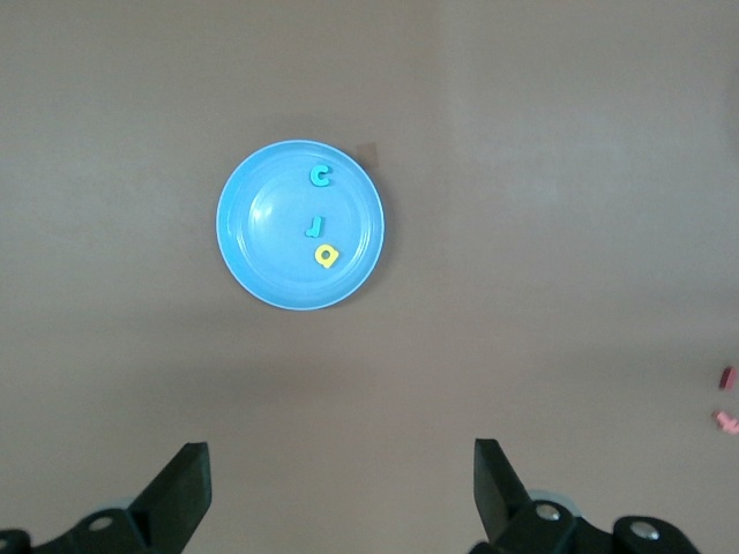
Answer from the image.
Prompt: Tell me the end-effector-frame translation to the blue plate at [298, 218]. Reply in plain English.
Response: Shift 8.1 centimeters to the left, 10.5 centimeters up and 38.8 centimeters forward.

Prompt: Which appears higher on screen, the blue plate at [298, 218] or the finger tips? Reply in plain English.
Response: In the camera image, the blue plate at [298, 218] appears higher than the finger tips.

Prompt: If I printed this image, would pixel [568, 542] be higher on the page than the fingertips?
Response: No.

